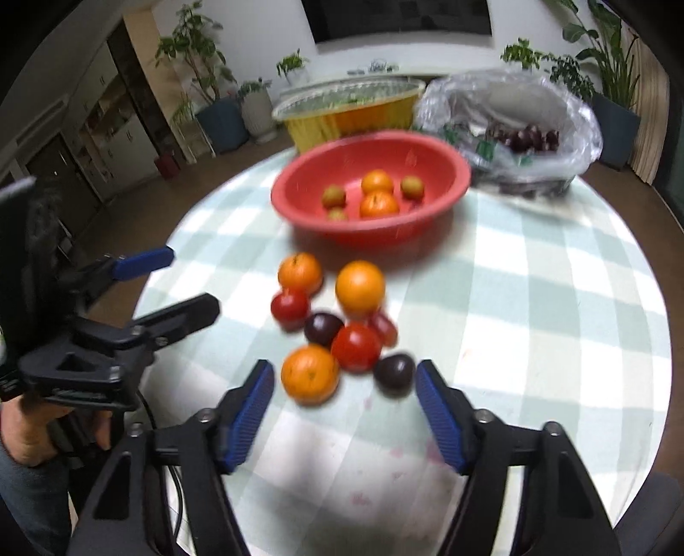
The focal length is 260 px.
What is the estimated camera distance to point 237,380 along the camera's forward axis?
19.1cm

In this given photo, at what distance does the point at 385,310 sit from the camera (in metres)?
0.20

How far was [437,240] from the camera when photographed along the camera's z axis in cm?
23.3

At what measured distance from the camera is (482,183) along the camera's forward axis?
26.3cm

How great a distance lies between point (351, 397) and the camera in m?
0.17

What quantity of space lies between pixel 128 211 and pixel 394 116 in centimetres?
325.2

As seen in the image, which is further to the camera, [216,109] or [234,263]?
[216,109]

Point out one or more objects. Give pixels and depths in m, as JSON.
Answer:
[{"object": "red bowl", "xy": [444, 170], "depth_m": 0.235}, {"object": "stem", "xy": [296, 261], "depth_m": 0.213}]

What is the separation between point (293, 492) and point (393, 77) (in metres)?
2.06

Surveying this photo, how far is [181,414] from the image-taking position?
0.18 metres

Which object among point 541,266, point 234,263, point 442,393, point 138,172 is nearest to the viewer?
point 442,393

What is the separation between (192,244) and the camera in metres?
0.33

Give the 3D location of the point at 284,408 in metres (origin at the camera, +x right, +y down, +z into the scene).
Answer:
(-0.042, 0.079, 0.172)

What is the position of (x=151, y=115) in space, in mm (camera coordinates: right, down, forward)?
(-2178, -2069, 1834)

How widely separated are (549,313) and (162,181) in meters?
3.40

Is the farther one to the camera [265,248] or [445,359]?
[265,248]

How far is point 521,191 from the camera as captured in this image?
0.24m

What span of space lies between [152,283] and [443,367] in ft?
1.22
